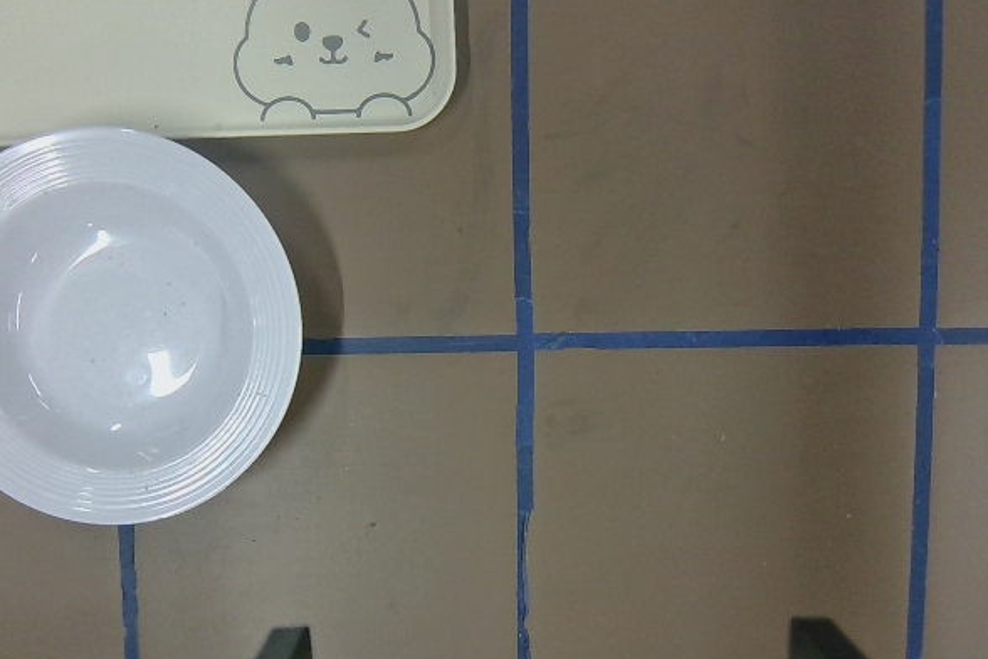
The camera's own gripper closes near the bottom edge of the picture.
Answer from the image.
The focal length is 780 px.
To center the round plate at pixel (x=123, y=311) on the tool axis, the gripper moves 23 centimetres to the left and 5 centimetres up.
The remaining forward travel before the fingers are even with the round plate is 31 centimetres.
